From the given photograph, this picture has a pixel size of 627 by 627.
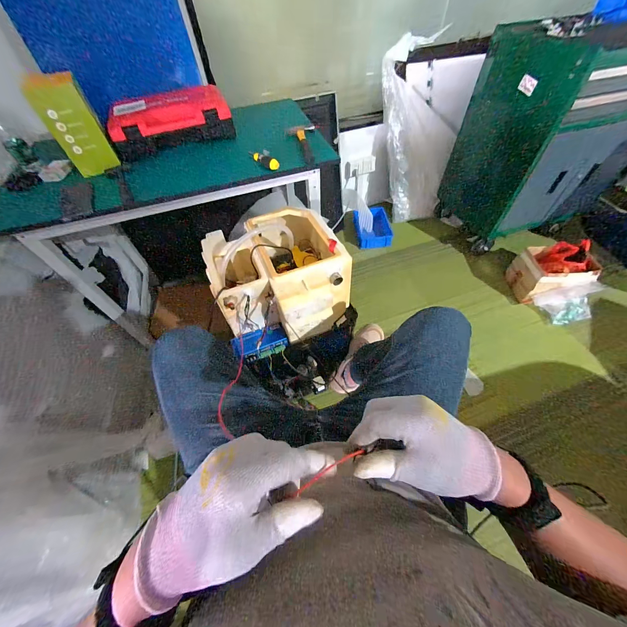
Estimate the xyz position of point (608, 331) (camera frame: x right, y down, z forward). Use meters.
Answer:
(1.531, 0.093, 1.399)

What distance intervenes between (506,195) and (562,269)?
0.419 meters

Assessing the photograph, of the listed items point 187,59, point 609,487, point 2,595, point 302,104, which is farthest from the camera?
point 302,104

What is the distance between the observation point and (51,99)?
0.680 meters

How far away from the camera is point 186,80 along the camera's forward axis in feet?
3.321

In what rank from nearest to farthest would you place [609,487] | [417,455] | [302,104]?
1. [417,455]
2. [609,487]
3. [302,104]

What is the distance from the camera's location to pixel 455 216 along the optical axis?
1.560 meters

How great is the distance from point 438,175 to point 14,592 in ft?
7.240

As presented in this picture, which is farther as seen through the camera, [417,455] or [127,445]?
[127,445]

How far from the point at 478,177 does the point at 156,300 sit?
1749 mm

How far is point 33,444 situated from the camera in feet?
2.095

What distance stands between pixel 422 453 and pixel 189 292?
55.50 inches

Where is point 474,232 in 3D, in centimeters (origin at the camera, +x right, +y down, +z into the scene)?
(88.3, -44.8, 148.4)

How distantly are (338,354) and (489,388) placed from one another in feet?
2.702

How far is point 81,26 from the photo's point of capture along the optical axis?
840mm

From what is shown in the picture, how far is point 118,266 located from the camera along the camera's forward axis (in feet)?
4.016

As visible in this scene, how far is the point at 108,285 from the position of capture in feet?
3.854

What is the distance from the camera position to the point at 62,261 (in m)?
0.876

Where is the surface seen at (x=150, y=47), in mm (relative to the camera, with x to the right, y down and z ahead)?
(-564, -921, 935)

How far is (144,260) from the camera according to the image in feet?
4.392

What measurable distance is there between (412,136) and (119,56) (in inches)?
52.14

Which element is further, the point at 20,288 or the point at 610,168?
the point at 610,168

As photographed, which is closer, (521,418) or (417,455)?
(417,455)
